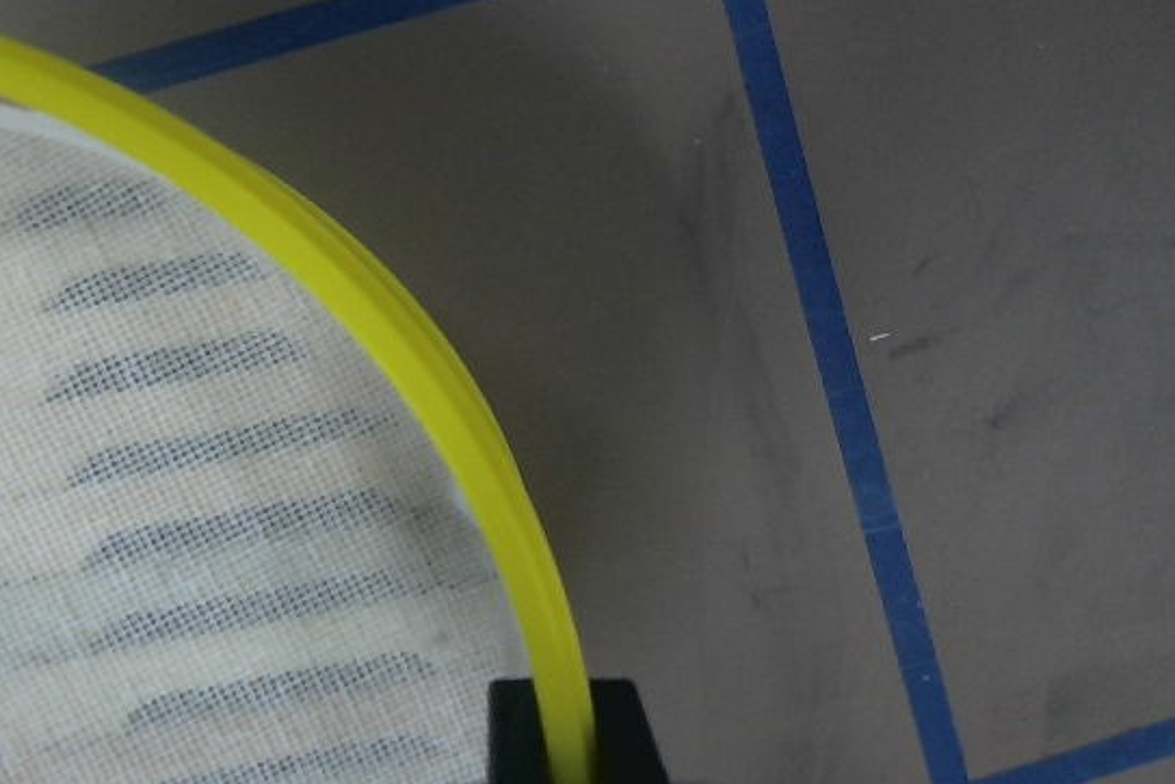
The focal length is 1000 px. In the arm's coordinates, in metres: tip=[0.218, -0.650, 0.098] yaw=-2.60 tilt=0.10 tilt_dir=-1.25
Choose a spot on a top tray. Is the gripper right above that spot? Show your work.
Top tray: at (345, 278)
Where the gripper would land: (529, 609)
Error right in the picture ~ -0.030 m
Error up in the picture ~ 0.073 m
Picture right, in the arm's axes = (cos(yaw), sin(yaw)) = (cos(-2.60), sin(-2.60)) = (-0.857, -0.516)
Picture up, in the arm's axes = (-sin(yaw), cos(yaw)) = (0.516, -0.857)
Move = error right * picture right + error up * picture up = -0.030 * (-0.857, -0.516) + 0.073 * (0.516, -0.857) = (0.063, -0.047) m
New position = tip + move = (0.218, -0.650) + (0.063, -0.047) = (0.281, -0.697) m
Length of the move = sqrt(0.063**2 + (-0.047)**2) = 0.079 m
Lined up (within 0.02 m)? 0.079 >= 0.02, so no
